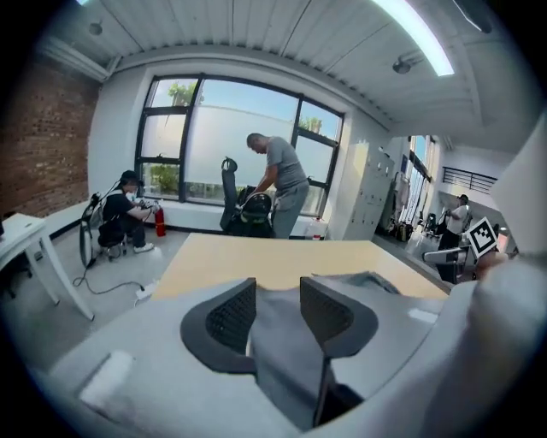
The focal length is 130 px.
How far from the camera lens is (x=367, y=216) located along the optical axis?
1.91 m

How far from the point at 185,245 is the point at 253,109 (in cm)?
221.3

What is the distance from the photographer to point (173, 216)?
5.318 ft

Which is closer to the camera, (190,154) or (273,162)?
(273,162)

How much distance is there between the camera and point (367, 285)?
0.999 feet

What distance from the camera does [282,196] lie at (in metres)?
1.28

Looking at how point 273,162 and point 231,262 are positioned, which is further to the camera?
point 273,162

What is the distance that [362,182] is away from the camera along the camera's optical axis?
165.3 cm

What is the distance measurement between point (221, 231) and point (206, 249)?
1615 mm

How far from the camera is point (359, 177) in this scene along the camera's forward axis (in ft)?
5.48

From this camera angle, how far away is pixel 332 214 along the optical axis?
2181 mm

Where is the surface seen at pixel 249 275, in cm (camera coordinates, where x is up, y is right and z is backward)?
(-16.4, -6.9, -32.9)

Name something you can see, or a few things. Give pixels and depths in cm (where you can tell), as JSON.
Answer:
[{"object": "standing person", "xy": [278, 185], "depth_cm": 127.2}, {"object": "red fire extinguisher", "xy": [159, 221], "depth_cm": 139.3}, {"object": "office chair", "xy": [228, 201], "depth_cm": 126.5}, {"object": "tall window", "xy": [205, 119]}, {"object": "seated person", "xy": [117, 225]}]

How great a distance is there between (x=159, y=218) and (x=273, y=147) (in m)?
1.70

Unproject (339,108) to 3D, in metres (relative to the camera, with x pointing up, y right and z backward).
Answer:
(1.954, 1.171, -1.785)

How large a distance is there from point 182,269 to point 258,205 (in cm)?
102.2

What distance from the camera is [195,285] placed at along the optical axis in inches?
9.94

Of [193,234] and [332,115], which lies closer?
[193,234]
